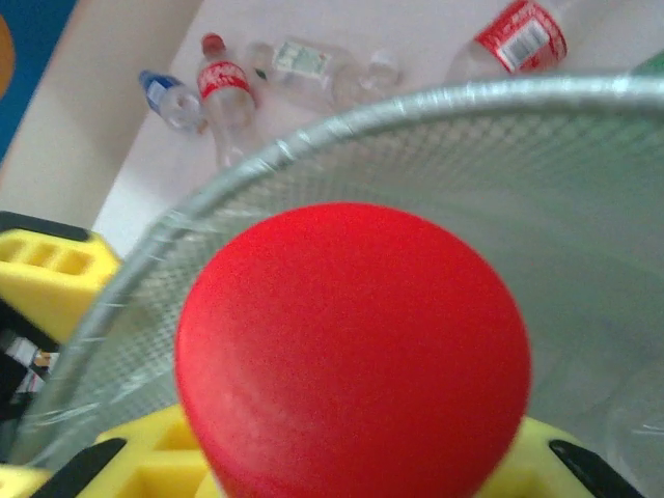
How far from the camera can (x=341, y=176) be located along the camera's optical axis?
108 millimetres

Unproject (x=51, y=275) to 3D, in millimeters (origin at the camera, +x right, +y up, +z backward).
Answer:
(-94, -9, -137)

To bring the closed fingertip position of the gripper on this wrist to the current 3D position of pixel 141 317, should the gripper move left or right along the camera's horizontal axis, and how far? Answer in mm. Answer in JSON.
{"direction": "left", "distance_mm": 63}

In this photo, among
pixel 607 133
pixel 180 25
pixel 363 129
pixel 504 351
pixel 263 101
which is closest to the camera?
pixel 504 351

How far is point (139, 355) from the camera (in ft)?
0.462

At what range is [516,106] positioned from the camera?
3.01 inches

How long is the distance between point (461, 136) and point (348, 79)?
1.140 ft

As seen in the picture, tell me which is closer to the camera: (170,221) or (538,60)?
(170,221)

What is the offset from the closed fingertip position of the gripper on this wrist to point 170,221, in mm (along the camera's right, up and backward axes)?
(-47, 42, -23)

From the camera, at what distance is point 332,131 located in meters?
0.095

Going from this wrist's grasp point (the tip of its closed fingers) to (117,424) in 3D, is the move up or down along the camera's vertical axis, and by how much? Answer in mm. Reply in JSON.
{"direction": "down", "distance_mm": 29}

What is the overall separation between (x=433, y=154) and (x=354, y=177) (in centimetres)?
2.2

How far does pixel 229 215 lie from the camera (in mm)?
116

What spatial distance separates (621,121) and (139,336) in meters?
0.143

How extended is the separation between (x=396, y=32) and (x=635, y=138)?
42.3 centimetres

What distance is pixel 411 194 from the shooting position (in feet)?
0.373

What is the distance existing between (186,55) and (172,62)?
3.0cm

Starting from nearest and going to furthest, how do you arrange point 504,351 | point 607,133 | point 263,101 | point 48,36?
point 504,351
point 607,133
point 263,101
point 48,36

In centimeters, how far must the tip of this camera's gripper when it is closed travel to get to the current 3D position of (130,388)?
9.0

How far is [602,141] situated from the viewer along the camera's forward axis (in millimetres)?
75

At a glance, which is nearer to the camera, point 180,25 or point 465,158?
point 465,158

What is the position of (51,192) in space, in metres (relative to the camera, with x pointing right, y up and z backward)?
(-0.446, 0.091, -0.647)

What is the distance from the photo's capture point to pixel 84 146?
656mm

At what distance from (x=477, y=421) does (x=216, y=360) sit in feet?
0.099

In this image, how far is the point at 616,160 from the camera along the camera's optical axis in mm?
77

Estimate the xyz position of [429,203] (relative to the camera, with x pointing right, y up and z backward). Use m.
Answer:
(0.029, 0.013, -0.118)

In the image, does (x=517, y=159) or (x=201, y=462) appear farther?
(x=517, y=159)
